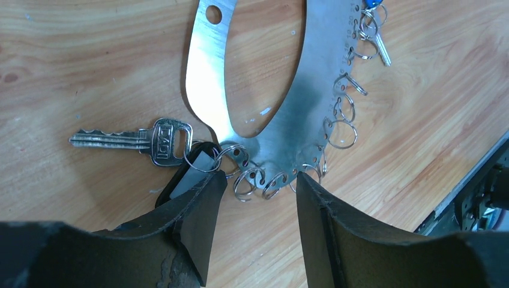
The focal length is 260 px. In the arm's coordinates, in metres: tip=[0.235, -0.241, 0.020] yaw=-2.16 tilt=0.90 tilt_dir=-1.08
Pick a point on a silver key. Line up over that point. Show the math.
Silver key: pixel (152, 140)
Where the gripper would land: (245, 172)
Gap right in the image ≈ -0.054 m
Gap up in the image ≈ 0.022 m
Image right, in the arm's axes = (cos(yaw), sin(yaw)) = (cos(-2.16), sin(-2.16)) = (-0.556, -0.831)
Image up, in the arm's axes = (-sin(yaw), cos(yaw)) = (0.831, -0.556)
Move = gap right × image right + gap up × image up = -0.054 × (-0.556, -0.831) + 0.022 × (0.831, -0.556) = (0.048, 0.033) m
Goal = tip + move = (0.235, -0.241) + (0.048, 0.033) = (0.283, -0.208) m
Length of the move = √(0.048² + 0.033²) = 0.058 m
Already lined up (within 0.02 m)? 0.058 ≥ 0.02, so no
